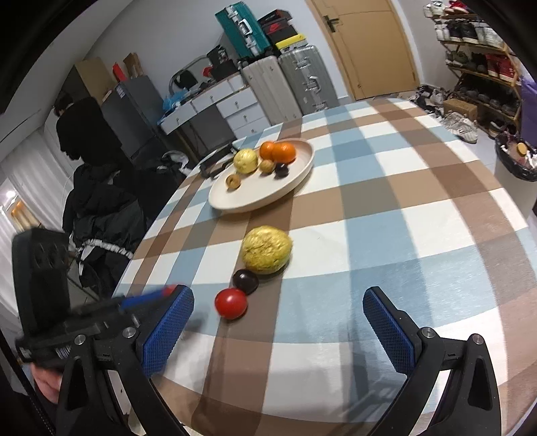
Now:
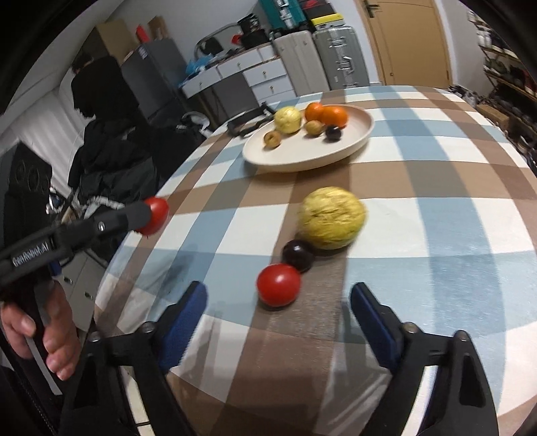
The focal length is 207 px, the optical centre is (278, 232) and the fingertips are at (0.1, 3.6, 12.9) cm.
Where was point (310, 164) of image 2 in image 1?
[260, 203]
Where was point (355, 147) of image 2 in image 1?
[297, 181]
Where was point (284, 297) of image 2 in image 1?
[234, 312]
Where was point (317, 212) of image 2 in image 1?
[249, 248]
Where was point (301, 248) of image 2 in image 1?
[245, 275]
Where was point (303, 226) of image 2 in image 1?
[243, 259]
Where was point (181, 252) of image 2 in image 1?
[166, 285]
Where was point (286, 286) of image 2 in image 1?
[235, 304]
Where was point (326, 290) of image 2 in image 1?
[266, 305]
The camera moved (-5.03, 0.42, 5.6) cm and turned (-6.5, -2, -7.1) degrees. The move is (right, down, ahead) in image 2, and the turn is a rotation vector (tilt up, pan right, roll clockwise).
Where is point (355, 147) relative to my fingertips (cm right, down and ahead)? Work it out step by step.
In image 1: (297, 181)
Lens distortion: too large to triangulate
Depth by eye: about 23.0 cm
Right of the camera: about 9.5 cm
Down from the camera: about -10.6 cm
Offset = (right, down, depth) - fingertips = (9.5, -10.6, 23.0) - (0.1, 3.6, 12.9) = (9.4, -14.2, 10.1) cm
Between the fingers? no
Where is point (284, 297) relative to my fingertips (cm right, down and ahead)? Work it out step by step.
In image 1: (234, 312)
Lens distortion: too large to triangulate
Depth by eye: about 14.3 cm
Right of the camera: about 0.4 cm
Down from the camera: about 4.7 cm
Offset = (right, down, depth) - fingertips = (0.4, 4.7, 14.3) - (0.1, 3.6, 12.9) = (0.3, 1.1, 1.4) cm
Between the fingers? maybe
